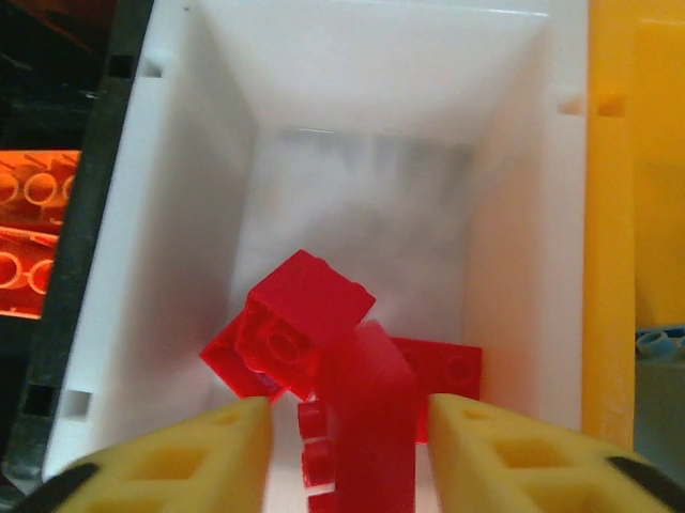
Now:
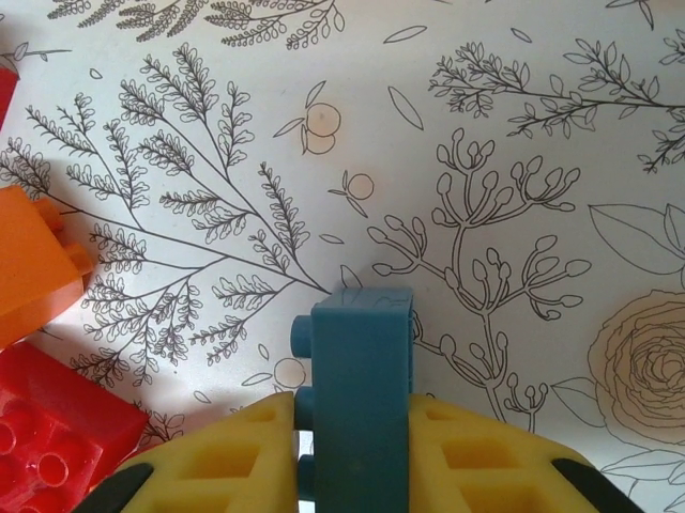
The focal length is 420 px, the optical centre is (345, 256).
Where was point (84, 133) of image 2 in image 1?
out of view
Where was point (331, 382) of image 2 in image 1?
moved
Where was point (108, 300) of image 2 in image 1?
out of view
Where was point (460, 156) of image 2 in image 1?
out of view
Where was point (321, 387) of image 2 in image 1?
moved
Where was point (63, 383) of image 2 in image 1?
out of view
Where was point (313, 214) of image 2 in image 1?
out of view
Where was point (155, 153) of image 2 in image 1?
out of view
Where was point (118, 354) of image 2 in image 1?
out of view
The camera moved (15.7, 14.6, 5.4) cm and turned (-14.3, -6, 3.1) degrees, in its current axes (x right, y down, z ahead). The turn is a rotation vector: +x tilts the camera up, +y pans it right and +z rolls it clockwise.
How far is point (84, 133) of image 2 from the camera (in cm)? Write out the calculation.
In image 1: out of view, so can't triangulate
Estimated depth ≈ 12.1 cm
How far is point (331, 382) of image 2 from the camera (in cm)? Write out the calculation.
In image 1: it moved, so can't triangulate
Estimated depth ≈ 8.1 cm
